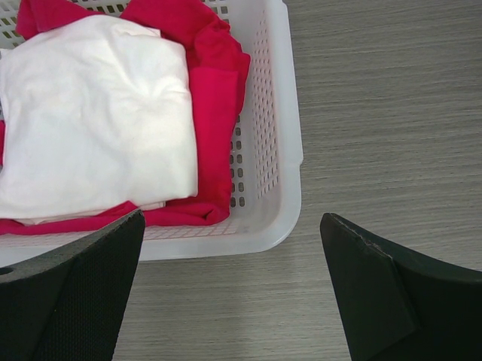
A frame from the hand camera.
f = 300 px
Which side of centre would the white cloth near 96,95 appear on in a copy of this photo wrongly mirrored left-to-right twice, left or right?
Left.
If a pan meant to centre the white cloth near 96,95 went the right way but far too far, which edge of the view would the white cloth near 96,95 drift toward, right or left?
Right.
